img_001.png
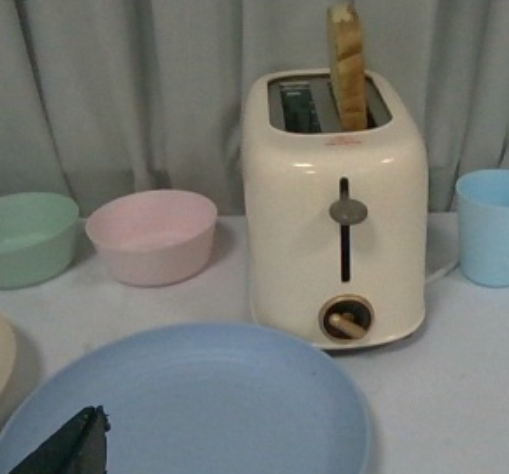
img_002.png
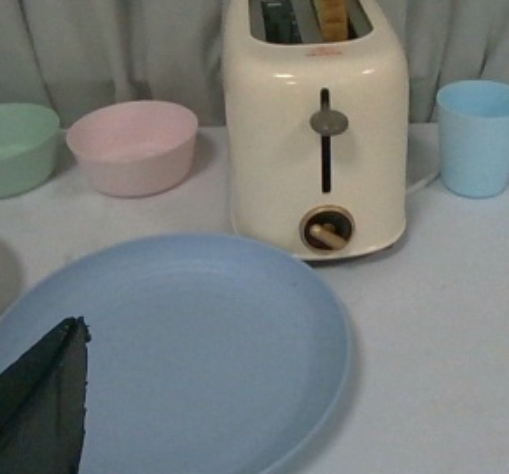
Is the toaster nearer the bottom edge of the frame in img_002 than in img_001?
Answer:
no
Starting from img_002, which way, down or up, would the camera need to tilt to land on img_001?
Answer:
up
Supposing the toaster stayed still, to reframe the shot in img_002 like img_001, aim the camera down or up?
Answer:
up
